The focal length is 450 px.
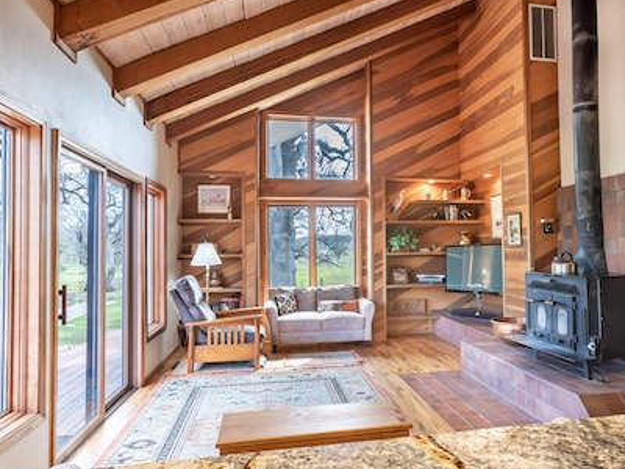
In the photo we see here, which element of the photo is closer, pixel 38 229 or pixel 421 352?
pixel 38 229

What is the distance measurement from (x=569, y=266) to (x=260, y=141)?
442 cm

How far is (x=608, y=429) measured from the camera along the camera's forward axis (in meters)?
1.03

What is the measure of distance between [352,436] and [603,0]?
4.40m

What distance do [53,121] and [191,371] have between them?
2879 mm

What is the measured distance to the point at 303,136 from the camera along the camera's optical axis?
6.64 metres

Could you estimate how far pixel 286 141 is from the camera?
21.7 feet

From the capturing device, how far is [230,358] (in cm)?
485

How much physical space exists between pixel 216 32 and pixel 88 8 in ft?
3.64

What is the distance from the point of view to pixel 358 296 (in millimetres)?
6359

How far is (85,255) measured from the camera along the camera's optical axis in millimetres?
3417

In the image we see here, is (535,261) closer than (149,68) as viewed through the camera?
No

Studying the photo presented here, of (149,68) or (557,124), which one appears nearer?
(149,68)

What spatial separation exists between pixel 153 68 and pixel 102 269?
159 cm

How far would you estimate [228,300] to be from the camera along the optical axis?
6263 millimetres

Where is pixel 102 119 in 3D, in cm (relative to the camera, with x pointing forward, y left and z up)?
(347, 149, 83)

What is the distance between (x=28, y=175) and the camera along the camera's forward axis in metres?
2.56

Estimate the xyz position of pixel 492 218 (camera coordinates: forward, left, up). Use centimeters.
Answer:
(569, -237, 21)

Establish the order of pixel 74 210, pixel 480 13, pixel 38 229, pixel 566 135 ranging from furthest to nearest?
1. pixel 480 13
2. pixel 566 135
3. pixel 74 210
4. pixel 38 229

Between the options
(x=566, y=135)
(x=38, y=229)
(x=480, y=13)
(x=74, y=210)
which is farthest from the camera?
(x=480, y=13)

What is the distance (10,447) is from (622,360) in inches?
158

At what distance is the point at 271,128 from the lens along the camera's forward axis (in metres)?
6.61

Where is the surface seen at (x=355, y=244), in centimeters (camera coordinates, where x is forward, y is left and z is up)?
(664, -66, -15)
